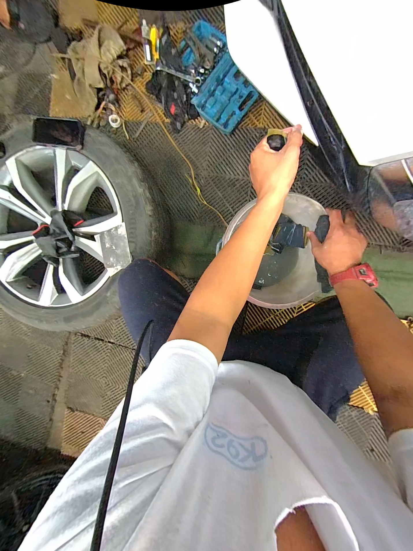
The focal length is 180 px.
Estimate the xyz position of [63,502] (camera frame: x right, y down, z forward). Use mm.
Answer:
(-109, 173, 138)

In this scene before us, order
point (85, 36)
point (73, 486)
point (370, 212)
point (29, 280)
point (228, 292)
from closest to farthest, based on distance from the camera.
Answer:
point (73, 486) < point (228, 292) < point (370, 212) < point (29, 280) < point (85, 36)

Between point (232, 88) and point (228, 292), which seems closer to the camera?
point (228, 292)

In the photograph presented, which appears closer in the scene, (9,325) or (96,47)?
(96,47)

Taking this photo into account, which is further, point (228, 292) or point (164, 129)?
point (164, 129)

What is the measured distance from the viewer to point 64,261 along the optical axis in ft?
2.066

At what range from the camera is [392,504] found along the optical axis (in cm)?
17.6

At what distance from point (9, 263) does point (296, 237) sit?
1003 millimetres

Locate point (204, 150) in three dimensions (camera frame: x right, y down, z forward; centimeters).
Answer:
(-0.7, -52.6, 76.2)

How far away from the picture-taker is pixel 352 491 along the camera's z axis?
0.178 metres

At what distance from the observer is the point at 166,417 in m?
0.182

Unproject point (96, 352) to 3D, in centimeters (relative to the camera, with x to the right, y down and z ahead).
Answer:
(-55.1, 38.6, 90.9)

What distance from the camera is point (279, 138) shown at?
1.088 ft

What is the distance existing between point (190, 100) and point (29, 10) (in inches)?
30.45

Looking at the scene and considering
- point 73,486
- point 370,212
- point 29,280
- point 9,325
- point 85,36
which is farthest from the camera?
point 9,325

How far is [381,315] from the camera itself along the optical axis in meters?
0.294

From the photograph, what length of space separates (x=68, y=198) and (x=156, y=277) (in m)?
0.461

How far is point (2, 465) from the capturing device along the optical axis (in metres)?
0.885

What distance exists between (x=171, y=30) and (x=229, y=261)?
108.5 centimetres

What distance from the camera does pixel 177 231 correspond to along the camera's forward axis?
80.0cm

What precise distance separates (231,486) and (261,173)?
0.419 metres

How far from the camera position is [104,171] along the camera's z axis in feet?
1.889

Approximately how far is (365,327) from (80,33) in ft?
4.765
